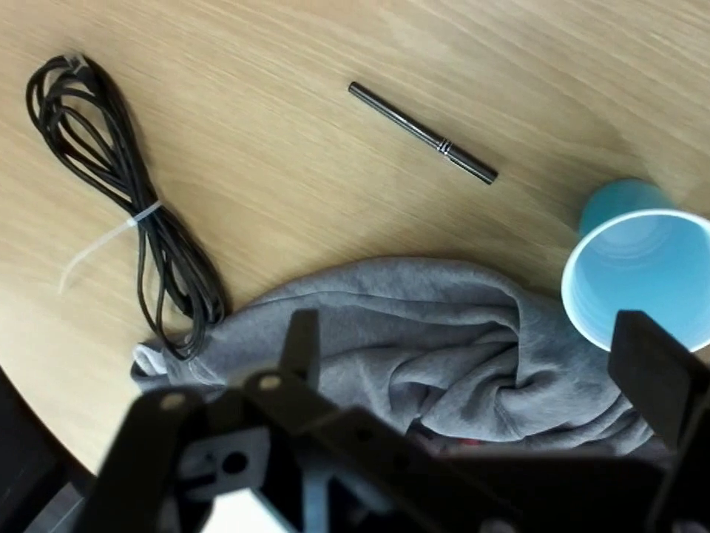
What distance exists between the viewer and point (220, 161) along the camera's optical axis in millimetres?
498

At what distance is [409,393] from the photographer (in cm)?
45.8

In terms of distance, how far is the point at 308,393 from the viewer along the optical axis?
0.370 feet

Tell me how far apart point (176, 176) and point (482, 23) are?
1.005ft

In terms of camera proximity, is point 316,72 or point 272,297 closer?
point 316,72

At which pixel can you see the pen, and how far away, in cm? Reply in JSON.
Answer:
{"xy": [424, 132], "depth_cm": 42.4}

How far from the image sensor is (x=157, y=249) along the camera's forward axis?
1.730 feet

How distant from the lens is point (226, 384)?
1.861ft

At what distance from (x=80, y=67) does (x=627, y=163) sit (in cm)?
45.9

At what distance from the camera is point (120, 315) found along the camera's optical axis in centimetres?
62.7

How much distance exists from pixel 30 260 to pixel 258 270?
11.57 inches

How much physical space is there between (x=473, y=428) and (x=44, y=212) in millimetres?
498

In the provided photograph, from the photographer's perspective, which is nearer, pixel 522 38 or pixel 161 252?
pixel 522 38

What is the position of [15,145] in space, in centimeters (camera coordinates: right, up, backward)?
(-34.7, 12.4, -56.1)

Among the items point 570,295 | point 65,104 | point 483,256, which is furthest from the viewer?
point 65,104

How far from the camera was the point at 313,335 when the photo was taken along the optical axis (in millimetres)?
140

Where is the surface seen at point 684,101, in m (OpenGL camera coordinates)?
(0.225, 0.113, -0.369)

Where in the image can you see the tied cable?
[142, 194]

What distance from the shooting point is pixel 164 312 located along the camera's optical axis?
0.600 m
